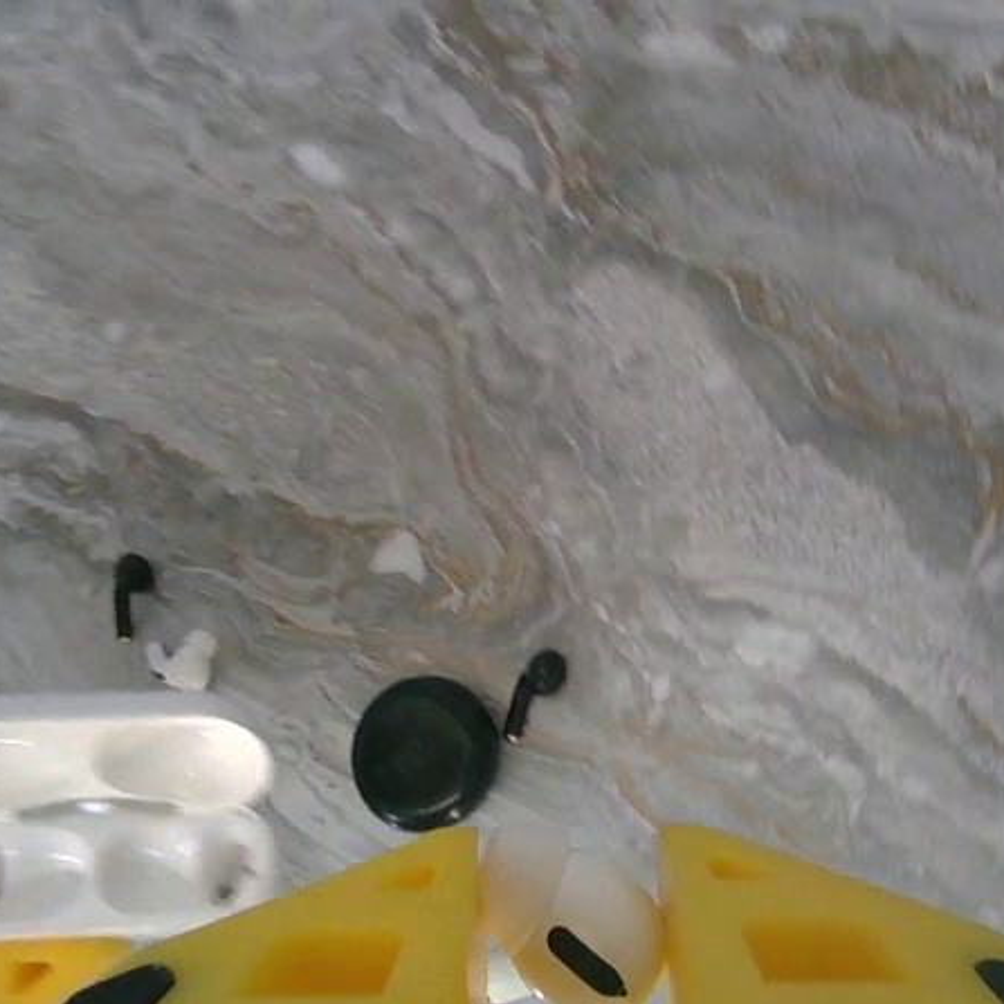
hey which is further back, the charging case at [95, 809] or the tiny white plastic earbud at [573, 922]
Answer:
Seen from the camera, of the charging case at [95, 809] and the tiny white plastic earbud at [573, 922] the further one is the charging case.
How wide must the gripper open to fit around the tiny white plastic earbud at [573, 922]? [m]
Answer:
A grasp on the tiny white plastic earbud at [573, 922] requires a jaw opening of about 0.014 m.
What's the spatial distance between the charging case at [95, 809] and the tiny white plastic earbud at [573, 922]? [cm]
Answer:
distance from the charging case at [95, 809] to the tiny white plastic earbud at [573, 922] is roughly 10.9 cm
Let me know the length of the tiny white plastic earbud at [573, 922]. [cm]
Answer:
Taking its longest dimension, the tiny white plastic earbud at [573, 922] measures about 2.0 cm.
